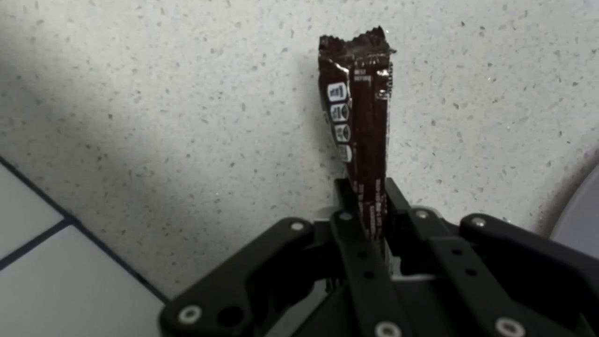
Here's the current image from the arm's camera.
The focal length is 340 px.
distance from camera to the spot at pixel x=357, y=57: 118 mm
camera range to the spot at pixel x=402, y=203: 140 mm
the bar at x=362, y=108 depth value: 123 mm
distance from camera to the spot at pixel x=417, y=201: 196 mm
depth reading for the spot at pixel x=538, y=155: 184 mm
